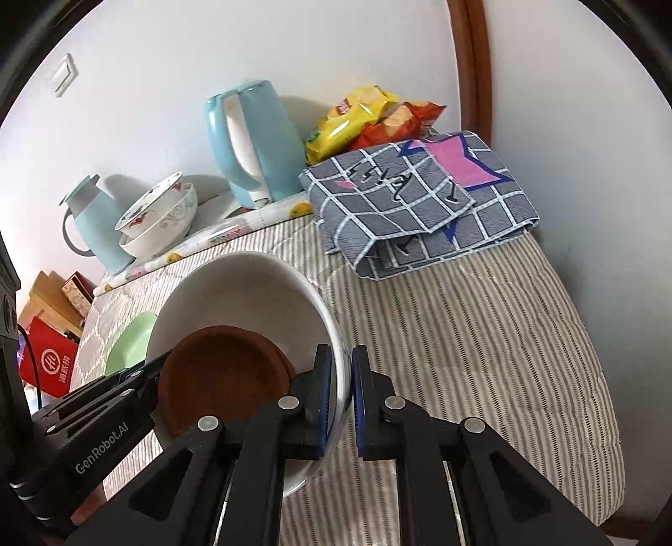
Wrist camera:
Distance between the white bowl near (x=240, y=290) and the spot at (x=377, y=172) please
24.6 cm

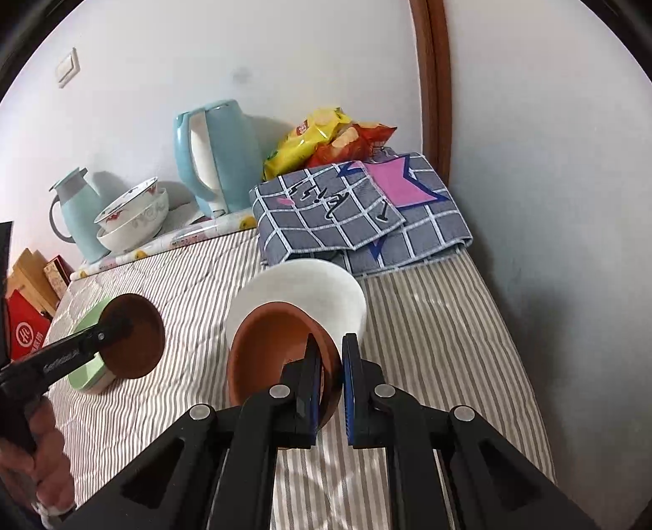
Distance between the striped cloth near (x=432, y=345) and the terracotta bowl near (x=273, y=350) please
16.9 cm

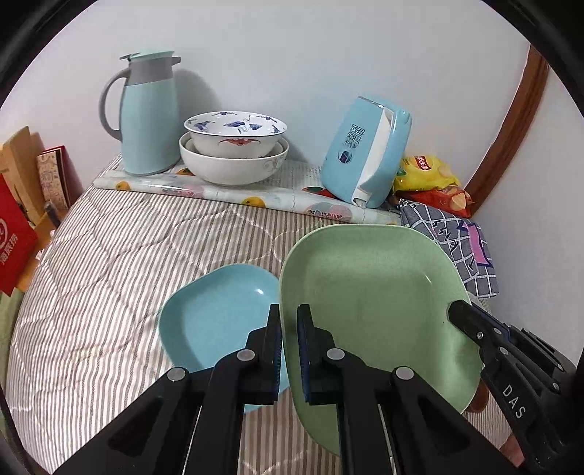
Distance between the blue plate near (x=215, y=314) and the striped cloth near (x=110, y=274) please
16.5 cm

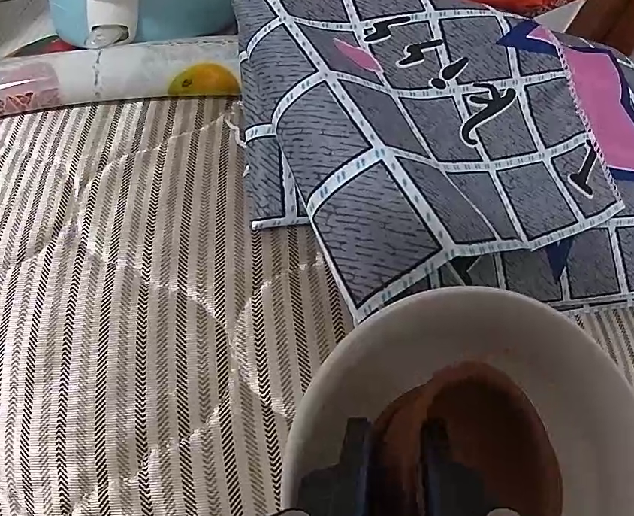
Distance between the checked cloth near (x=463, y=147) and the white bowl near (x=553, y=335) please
10.2 cm

